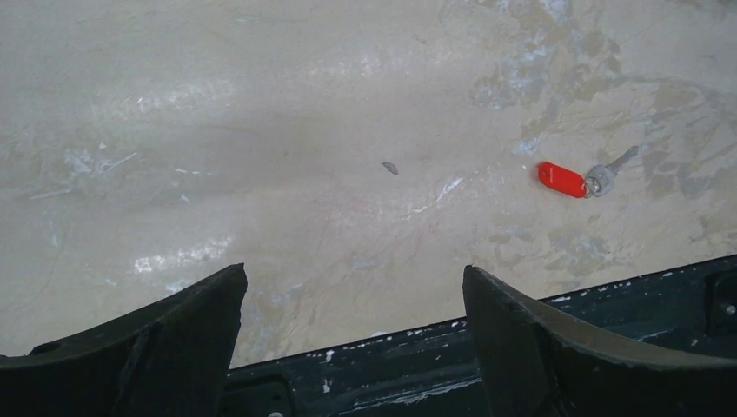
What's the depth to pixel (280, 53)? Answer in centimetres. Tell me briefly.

In camera coordinates, pixel (280, 53) has a depth of 25 centimetres.

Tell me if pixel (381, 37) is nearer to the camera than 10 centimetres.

no

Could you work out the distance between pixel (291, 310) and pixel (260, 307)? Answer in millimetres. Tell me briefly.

A straight line from pixel (291, 310) to pixel (260, 307) would be 24 millimetres long.

